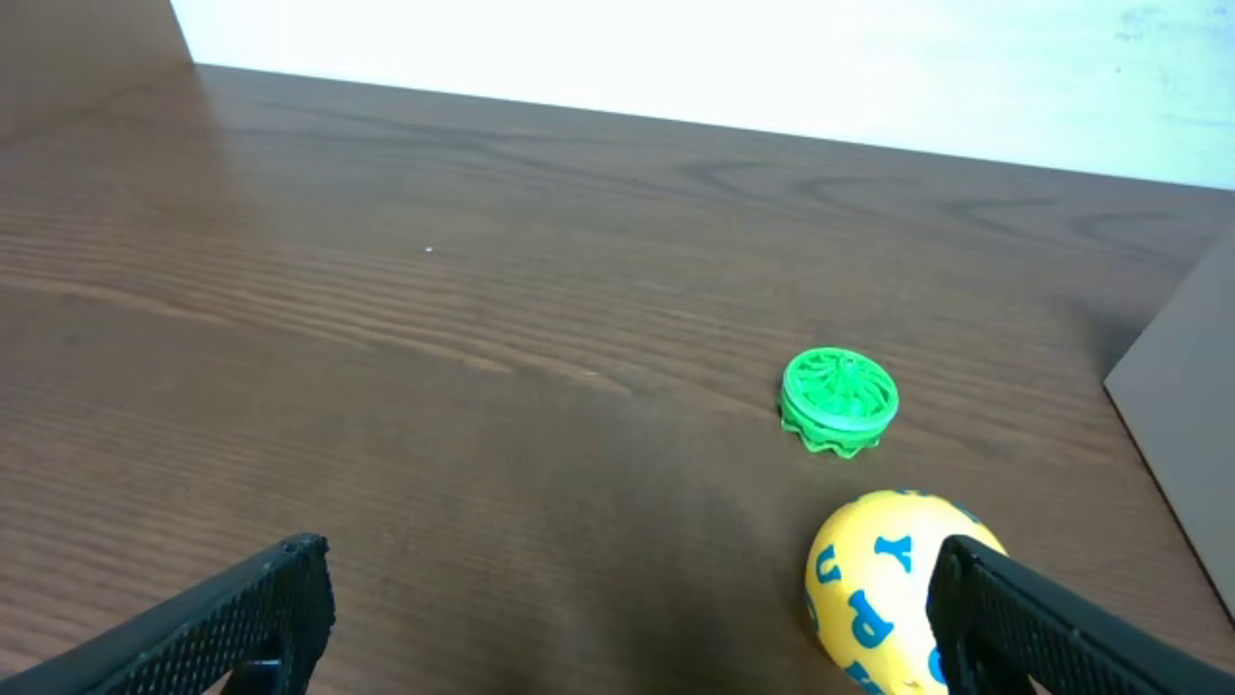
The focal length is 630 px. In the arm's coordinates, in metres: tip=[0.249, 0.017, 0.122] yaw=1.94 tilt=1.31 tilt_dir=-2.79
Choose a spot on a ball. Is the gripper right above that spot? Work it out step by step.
Ball: at (880, 537)
Going straight down, the gripper lands: below the image
Offset right in the image ≈ 0.082 m
Offset up in the image ≈ 0.055 m
Image right, in the arm's axes = (cos(yaw), sin(yaw)) = (cos(1.94), sin(1.94)) = (-0.361, 0.933)
Image up, in the arm's axes = (-sin(yaw), cos(yaw)) = (-0.933, -0.361)
Move = offset right · image right + offset up · image up = 0.082 · (-0.361, 0.933) + 0.055 · (-0.933, -0.361) = (-0.081, 0.057) m
Target = tip + move = (0.249, 0.017) + (-0.081, 0.057) = (0.168, 0.074) m
Distance to move = √((-0.081)² + 0.057²) = 0.099 m
Lined up (within 0.02 m)? 0.099 ≥ 0.02, so no
